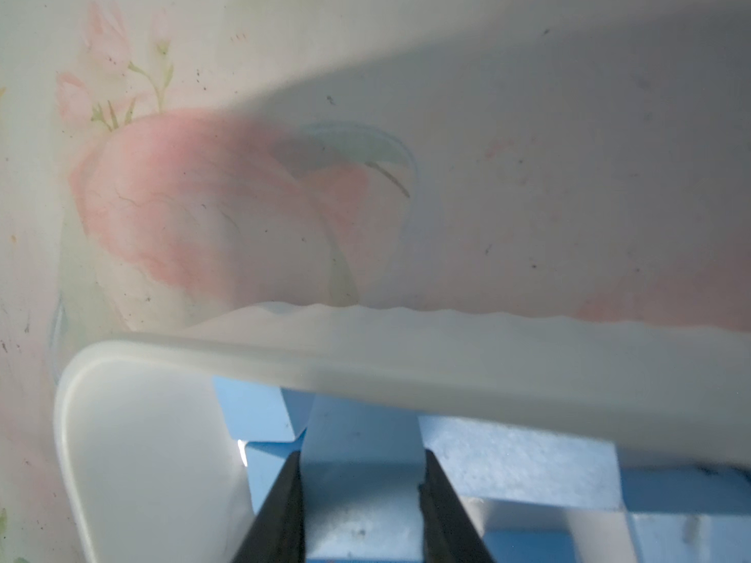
> alignment move for the blue block at x=360, y=451? Answer in a sentence.
Before approaching the blue block at x=360, y=451, the arm must first move 0.1 centimeters right and 1.5 centimeters up.
